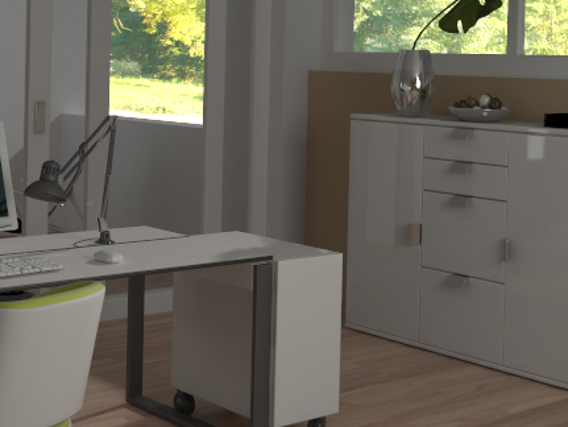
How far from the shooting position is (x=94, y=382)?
195 inches

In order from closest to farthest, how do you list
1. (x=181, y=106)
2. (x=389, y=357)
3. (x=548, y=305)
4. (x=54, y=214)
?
(x=548, y=305) < (x=389, y=357) < (x=54, y=214) < (x=181, y=106)

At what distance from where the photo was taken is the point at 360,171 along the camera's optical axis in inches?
230

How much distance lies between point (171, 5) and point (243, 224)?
1339 mm

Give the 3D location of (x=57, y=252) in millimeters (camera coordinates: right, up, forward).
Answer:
(-767, -128, 3976)

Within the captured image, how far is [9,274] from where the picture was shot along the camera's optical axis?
11.5ft

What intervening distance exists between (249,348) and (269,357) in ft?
0.40

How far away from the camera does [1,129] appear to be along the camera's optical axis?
403 cm

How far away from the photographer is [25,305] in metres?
2.66

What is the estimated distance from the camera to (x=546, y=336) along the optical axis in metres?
5.03

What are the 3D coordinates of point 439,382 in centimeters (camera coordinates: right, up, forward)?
(66, -72, 506)

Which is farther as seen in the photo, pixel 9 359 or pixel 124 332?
pixel 124 332

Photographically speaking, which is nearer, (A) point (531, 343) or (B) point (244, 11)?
(A) point (531, 343)

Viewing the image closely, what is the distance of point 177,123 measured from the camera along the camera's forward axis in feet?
20.4

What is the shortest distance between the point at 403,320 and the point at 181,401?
1533mm

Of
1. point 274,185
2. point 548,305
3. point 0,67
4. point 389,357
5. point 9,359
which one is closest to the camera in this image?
point 9,359

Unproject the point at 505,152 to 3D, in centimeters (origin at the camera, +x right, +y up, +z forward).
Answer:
(98, 27, 512)

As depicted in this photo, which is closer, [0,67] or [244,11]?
[244,11]

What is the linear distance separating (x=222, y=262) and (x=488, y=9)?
2.08 metres

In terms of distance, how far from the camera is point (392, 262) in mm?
5713

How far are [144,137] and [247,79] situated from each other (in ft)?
2.56

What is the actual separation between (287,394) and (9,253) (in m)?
1.07

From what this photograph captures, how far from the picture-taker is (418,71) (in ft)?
18.4
